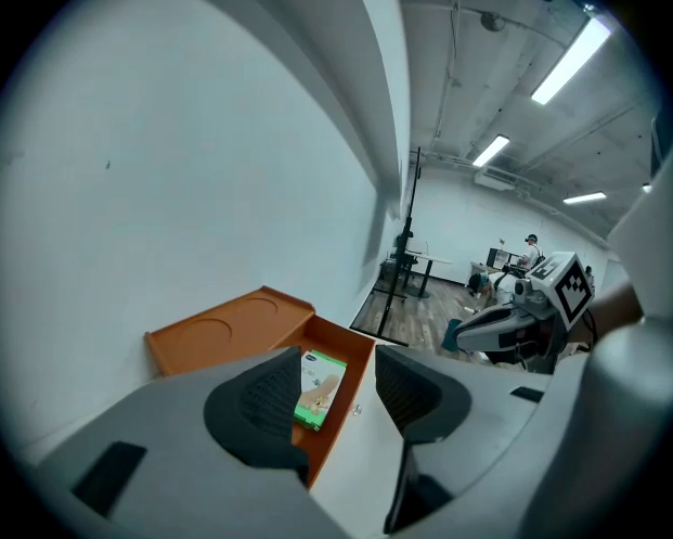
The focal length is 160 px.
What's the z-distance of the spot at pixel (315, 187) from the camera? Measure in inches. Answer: 20.0
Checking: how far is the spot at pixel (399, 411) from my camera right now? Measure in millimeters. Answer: 65
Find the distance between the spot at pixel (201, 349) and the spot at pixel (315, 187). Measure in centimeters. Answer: 52.2
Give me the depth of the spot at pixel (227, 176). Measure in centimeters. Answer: 23.5
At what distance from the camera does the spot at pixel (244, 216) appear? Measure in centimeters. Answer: 29.6
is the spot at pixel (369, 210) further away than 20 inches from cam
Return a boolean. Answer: True
